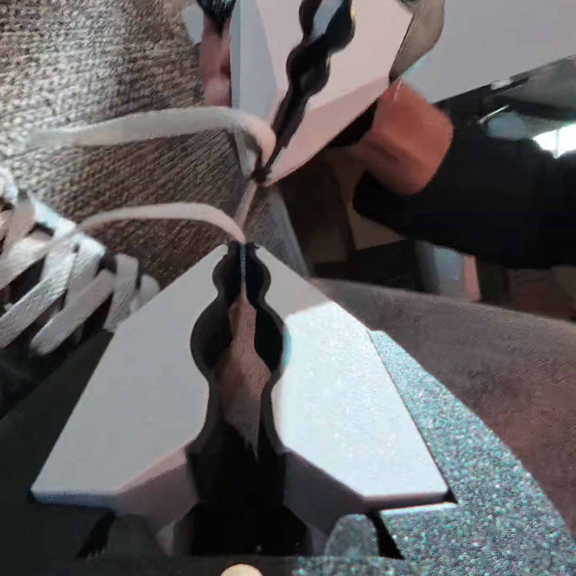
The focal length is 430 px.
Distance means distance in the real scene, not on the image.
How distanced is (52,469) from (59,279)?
11.1 cm

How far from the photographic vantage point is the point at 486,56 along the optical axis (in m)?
0.52

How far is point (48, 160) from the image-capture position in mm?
274

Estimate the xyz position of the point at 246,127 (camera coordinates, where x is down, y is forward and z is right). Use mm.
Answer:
(-47, 127, -13)

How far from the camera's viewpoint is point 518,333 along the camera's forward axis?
0.26 meters

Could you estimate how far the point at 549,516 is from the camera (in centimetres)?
6.5

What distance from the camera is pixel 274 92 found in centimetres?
13.2

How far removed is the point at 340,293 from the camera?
1.087 feet

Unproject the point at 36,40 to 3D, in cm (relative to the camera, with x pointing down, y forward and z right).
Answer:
(-17.2, 28.5, -17.7)

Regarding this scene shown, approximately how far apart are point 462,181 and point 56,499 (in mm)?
343

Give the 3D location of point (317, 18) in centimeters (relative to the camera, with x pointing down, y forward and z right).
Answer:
(-11.7, 19.2, 1.1)

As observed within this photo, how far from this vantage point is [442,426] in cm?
7.8

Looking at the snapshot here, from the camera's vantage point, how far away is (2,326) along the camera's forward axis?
0.461 feet

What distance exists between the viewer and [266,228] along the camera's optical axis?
0.67 m
